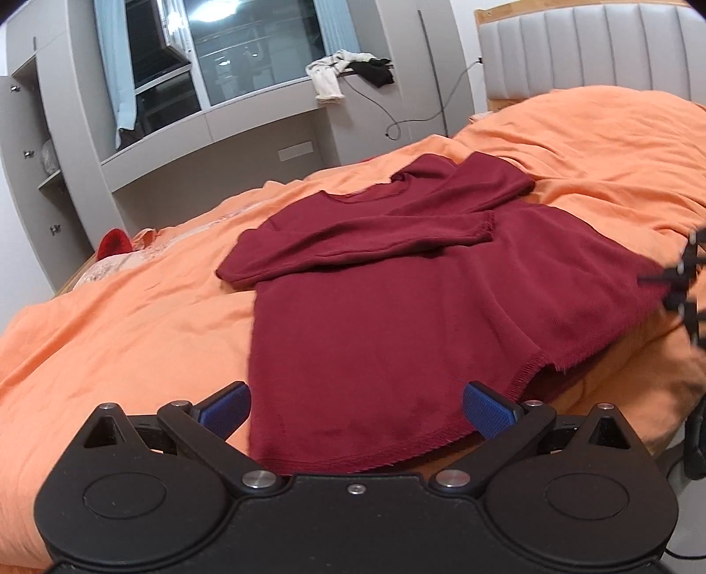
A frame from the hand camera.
### Locate a dark red sweater with one point.
(397, 309)

### Depth of the orange bedcover near (133, 318) from the viewer?
39.0 centimeters

### Estimate depth: the surface at (404, 246).
34.6 centimeters

